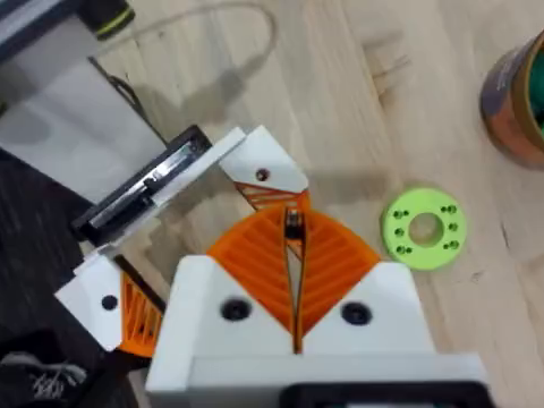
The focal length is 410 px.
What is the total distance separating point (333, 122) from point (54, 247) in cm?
115.1

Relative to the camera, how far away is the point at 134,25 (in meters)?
0.441

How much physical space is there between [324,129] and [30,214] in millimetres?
1166

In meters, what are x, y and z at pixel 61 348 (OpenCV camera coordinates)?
(-0.664, 0.458, 1.336)

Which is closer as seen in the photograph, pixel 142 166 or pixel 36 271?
pixel 142 166

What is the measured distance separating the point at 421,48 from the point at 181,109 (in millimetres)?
265

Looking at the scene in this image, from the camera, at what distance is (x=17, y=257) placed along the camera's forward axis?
4.286ft

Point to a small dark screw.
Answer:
(292,221)

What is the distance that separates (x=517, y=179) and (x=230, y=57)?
340 mm

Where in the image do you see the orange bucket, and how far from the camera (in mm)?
[506, 103], 378 mm

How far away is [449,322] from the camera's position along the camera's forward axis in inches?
18.29

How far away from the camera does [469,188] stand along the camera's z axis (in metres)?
0.449

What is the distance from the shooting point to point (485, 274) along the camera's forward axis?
1.505ft

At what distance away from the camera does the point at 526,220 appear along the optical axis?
0.452 metres

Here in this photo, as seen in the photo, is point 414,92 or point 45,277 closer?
point 414,92

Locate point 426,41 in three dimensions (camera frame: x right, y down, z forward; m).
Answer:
(0.166, -0.175, 0.437)

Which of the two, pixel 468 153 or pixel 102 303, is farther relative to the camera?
pixel 468 153

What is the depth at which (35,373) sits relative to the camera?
4.238 ft

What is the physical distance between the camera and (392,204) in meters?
0.437
